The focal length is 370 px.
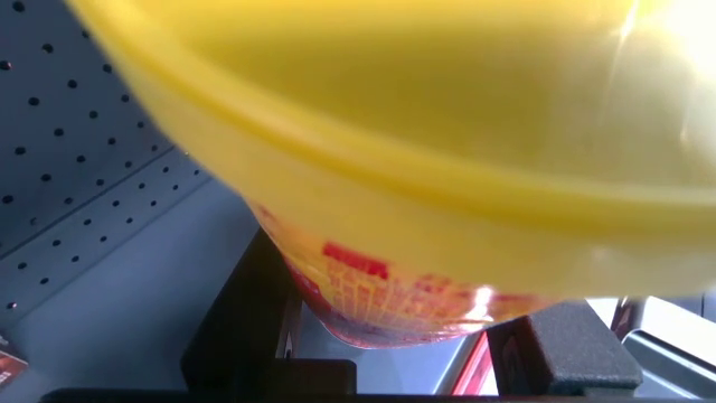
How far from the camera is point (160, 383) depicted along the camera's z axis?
245 millimetres

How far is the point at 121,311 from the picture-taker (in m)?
0.279

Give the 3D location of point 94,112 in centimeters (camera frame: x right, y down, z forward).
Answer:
(-18.4, -6.5, 25.2)

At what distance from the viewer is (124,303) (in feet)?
0.927

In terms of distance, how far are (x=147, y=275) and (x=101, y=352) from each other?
62 mm

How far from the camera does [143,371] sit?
252 millimetres

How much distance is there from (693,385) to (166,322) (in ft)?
1.550

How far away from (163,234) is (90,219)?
5.6cm

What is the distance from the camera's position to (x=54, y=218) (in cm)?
26.5

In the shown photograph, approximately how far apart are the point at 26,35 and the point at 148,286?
18.3cm

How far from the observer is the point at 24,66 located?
0.212m

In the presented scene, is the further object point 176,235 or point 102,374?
point 176,235

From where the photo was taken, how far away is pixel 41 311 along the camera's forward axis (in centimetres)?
27.9

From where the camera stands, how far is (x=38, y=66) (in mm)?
217

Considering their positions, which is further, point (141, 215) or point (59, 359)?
point (141, 215)

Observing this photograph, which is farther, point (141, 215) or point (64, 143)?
point (141, 215)

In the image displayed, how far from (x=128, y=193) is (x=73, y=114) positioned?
0.076 m

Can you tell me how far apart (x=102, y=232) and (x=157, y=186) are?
56 millimetres

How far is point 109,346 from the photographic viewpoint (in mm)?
262

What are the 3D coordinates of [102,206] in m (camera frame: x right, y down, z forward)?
(-0.204, 0.000, 0.288)

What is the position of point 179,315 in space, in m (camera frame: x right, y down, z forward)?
(-0.137, 0.082, 0.278)
